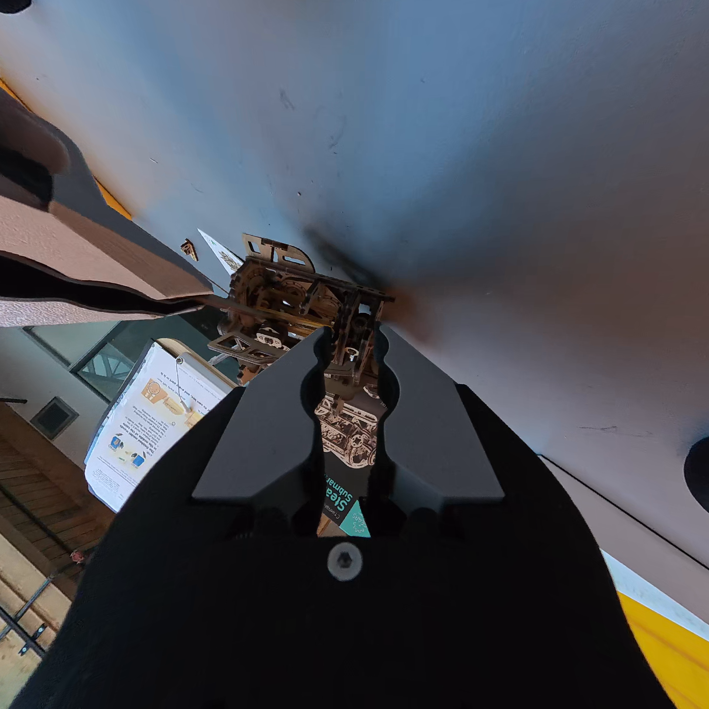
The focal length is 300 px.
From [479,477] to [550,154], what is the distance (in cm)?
7.5

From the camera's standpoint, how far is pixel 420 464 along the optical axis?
7.0 centimetres

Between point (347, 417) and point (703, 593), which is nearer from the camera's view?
point (703, 593)

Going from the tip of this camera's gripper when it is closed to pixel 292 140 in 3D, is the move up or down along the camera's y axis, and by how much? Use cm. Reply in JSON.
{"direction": "up", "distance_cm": 6.8}

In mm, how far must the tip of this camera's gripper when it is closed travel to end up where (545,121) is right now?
105

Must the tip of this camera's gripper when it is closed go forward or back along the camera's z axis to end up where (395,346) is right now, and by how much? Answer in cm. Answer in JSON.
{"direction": "back", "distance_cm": 4.0}

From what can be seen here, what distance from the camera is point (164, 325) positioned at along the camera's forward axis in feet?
14.571

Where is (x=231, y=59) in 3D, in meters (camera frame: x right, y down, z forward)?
(-0.042, -0.101, 0.102)

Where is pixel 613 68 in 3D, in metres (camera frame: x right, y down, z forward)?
(0.045, -0.050, 0.052)

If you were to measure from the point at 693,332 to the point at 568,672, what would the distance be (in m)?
0.089

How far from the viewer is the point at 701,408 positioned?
99 millimetres

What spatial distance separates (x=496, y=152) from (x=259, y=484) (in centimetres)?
9.8

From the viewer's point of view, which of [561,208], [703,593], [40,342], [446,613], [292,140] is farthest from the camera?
[40,342]

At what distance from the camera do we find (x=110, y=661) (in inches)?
1.59

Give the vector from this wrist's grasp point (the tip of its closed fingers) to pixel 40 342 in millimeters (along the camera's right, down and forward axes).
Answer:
(-4203, -146, 3833)

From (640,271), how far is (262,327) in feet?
0.482

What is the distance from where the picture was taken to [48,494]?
11.016 feet

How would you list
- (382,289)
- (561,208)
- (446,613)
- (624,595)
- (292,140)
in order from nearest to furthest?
(446,613), (561,208), (292,140), (382,289), (624,595)

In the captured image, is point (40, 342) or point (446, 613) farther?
point (40, 342)

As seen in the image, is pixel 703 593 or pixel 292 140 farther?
pixel 703 593

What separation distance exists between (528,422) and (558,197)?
15.6 cm

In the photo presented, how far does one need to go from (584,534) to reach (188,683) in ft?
0.226

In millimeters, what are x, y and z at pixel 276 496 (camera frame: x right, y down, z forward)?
(-18, 32, 67)

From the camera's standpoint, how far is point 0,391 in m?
3.822

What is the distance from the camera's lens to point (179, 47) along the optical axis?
11.2cm

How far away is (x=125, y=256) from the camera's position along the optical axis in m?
0.097

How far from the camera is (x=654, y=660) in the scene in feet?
0.811
